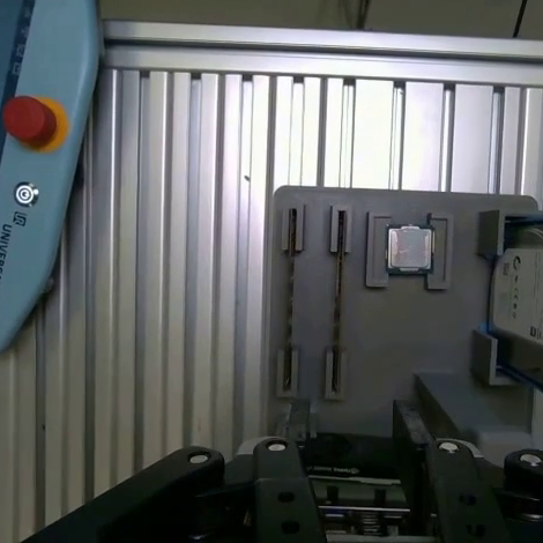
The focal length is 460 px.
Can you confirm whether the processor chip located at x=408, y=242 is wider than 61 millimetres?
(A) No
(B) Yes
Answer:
A
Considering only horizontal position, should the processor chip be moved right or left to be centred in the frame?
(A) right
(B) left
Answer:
B
